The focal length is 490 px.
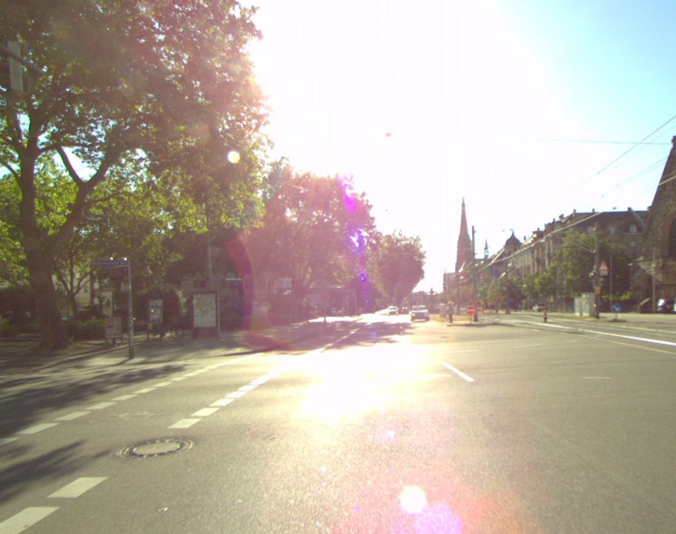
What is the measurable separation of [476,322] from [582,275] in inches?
1814

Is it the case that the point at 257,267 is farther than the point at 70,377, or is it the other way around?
the point at 257,267

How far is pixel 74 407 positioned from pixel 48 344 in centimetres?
1387

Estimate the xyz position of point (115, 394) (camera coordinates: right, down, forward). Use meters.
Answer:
(-4.21, 2.47, 9.43)

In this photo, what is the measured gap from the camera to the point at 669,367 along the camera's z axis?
10844mm

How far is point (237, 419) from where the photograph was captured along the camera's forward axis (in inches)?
274

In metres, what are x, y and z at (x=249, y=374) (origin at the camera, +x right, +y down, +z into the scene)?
(-2.09, 2.61, 11.72)

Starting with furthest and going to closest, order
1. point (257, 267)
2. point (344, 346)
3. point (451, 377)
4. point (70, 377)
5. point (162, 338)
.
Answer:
point (257, 267)
point (162, 338)
point (344, 346)
point (70, 377)
point (451, 377)

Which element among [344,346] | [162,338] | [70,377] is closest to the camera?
[70,377]

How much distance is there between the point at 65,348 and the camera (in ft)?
67.6

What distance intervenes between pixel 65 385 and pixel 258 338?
13976 millimetres

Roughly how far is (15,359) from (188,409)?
1454cm

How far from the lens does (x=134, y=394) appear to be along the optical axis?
9.43 metres

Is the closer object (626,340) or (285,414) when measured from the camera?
(285,414)

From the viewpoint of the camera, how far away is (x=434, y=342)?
20050mm

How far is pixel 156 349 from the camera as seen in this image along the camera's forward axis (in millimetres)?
20207

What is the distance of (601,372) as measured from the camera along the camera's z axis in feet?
34.1

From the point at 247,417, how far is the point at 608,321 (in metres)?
30.9

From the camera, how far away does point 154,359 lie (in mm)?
17207

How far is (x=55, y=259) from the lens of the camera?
21.5 meters

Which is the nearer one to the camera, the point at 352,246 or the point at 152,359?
the point at 152,359

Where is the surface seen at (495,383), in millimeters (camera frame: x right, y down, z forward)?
(3239, 2375, 9537)

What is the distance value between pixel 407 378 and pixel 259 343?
506 inches
